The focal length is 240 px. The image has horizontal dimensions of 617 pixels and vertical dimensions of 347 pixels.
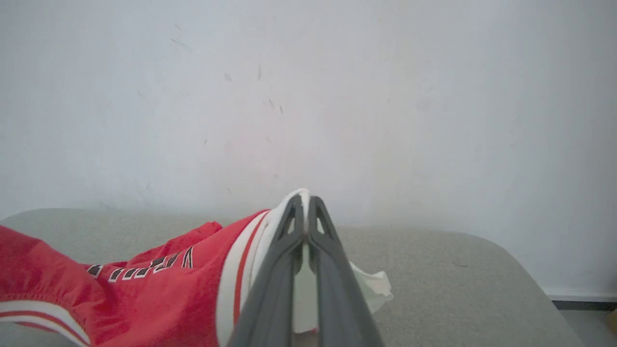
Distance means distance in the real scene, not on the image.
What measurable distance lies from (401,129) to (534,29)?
24.0cm

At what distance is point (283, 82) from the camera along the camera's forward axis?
1.440 feet

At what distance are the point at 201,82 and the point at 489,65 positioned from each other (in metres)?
0.506

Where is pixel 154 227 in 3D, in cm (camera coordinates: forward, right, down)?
(47.6, -30.4, 11.1)

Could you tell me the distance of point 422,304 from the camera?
0.310m

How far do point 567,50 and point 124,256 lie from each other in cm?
78.1

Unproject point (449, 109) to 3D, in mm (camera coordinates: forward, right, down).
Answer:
(412, 250, -109)

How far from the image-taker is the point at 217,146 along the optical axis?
0.526 m

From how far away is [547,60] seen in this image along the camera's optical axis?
0.353 metres

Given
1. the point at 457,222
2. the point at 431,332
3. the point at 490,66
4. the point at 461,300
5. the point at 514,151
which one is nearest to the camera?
the point at 431,332

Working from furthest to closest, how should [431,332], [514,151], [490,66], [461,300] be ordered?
[514,151]
[490,66]
[461,300]
[431,332]

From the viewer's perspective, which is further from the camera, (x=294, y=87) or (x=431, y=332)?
(x=294, y=87)

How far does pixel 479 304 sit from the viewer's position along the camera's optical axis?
0.312m

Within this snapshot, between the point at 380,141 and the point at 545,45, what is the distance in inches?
11.28

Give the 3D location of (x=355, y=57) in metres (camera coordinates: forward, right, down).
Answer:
(0.400, 0.084, -0.193)

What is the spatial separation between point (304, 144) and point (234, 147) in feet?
0.517

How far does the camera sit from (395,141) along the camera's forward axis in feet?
1.490

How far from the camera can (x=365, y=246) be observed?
416mm

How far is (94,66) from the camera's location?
0.485m

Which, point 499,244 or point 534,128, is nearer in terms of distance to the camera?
point 534,128

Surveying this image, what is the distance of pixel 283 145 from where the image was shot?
1.636 feet

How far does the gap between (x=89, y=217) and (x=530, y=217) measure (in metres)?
0.951
